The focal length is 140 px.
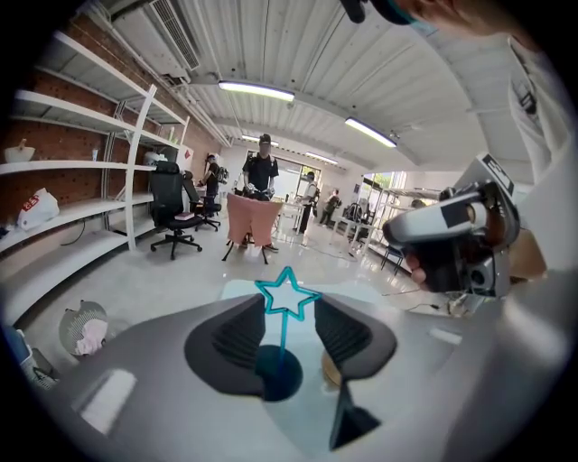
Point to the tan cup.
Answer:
(332, 370)

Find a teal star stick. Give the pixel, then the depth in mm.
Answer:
(286, 296), 426 mm

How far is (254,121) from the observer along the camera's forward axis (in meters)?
3.226

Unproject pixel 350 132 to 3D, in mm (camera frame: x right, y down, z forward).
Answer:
(1439, -2380, 2738)

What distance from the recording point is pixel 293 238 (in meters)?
3.229

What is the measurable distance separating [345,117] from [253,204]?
242.6cm

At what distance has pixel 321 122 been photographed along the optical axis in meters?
2.705

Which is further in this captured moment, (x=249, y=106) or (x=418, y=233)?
(x=249, y=106)

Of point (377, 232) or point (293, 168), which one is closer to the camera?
point (377, 232)

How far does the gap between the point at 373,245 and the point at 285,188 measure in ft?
11.336

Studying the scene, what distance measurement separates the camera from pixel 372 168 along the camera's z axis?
420.8 cm

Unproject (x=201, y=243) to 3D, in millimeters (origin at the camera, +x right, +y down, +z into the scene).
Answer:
(-1384, 208, 1874)

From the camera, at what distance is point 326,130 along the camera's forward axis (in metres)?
3.014

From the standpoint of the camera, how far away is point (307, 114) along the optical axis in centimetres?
249.4

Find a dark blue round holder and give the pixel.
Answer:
(277,377)

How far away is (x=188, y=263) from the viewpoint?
1346mm

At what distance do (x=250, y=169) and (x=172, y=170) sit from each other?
1108 millimetres

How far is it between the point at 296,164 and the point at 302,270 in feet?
12.804

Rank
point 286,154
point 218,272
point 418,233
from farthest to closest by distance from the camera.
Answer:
point 286,154
point 218,272
point 418,233

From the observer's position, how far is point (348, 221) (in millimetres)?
2847
